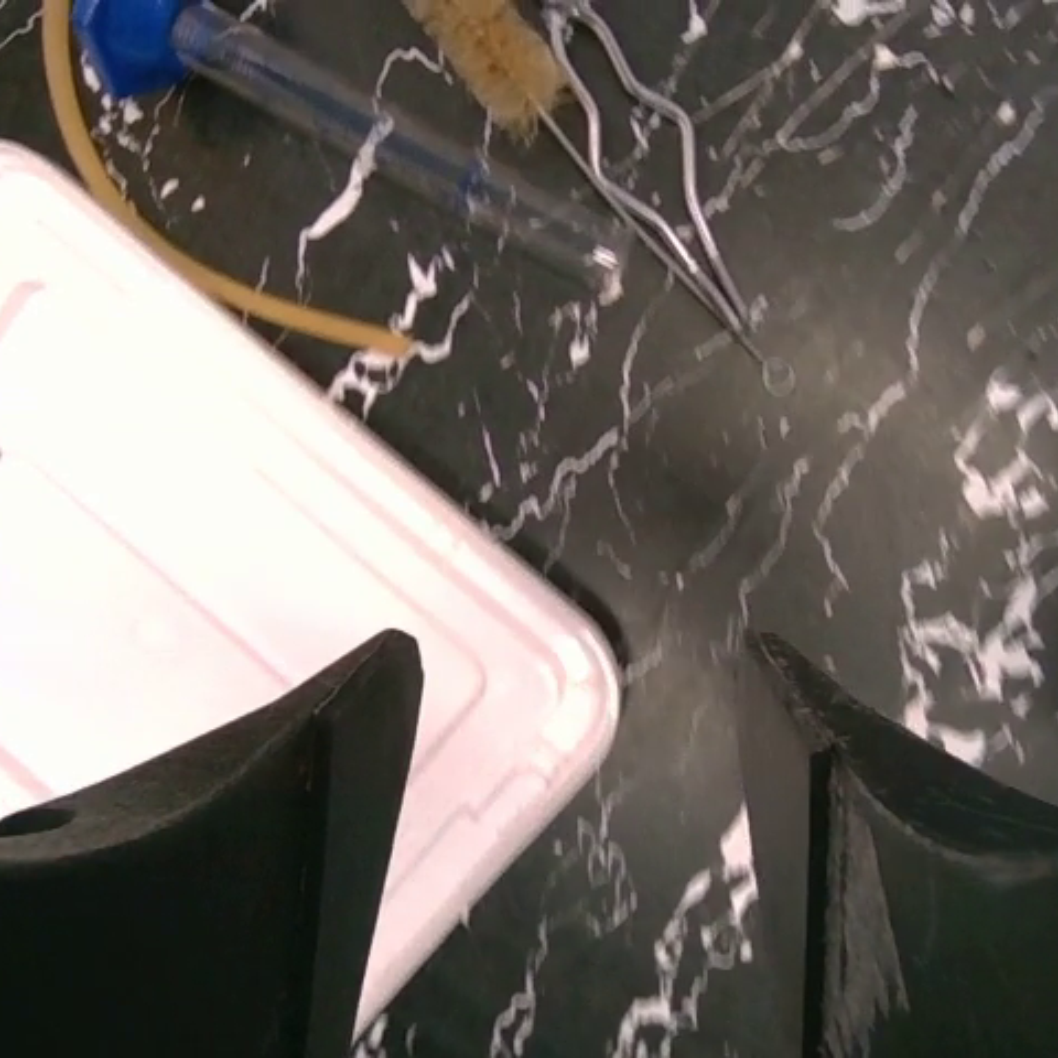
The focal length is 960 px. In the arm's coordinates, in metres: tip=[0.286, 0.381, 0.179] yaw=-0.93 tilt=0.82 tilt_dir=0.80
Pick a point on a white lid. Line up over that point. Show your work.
White lid: at (5, 640)
Spot straight below the gripper: (676, 557)
Gap right in the image ≈ -0.241 m
Gap up in the image ≈ -0.031 m
Image right, in the arm's axes = (cos(yaw), sin(yaw)) = (cos(-0.93), sin(-0.93)) = (0.598, -0.802)
Image up, in the arm's axes = (-sin(yaw), cos(yaw)) = (0.802, 0.598)
Move = gap right × image right + gap up × image up = -0.241 × (0.598, -0.802) + (-0.031) × (0.802, 0.598) = (-0.169, 0.175) m
Target = tip + move = (0.286, 0.381) + (-0.169, 0.175) = (0.117, 0.556) m
Length of the move = √((-0.169)² + 0.175²) = 0.243 m
Lined up before moving (within 0.02 m)? 0.243 ≥ 0.02, so no
